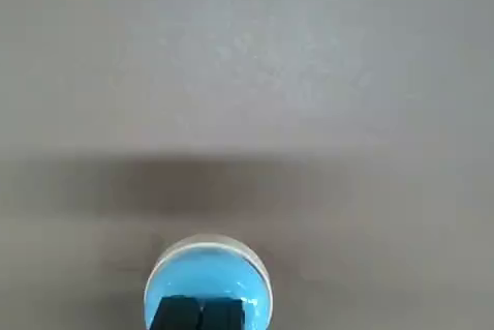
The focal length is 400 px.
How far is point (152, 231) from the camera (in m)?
0.196
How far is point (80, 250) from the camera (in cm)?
19.8
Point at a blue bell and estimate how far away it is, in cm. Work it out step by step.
Position in the image: (209, 282)
Edges: (150, 275), (272, 299)
Size in pixels = √((272 - 150)² + (299 - 275)²) = 124 px
Real size ≈ 5.8 cm
Depth = focal length · real size / size in pixels = 400 · 5.8 / 124 = 18.7 cm
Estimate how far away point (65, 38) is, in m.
0.180
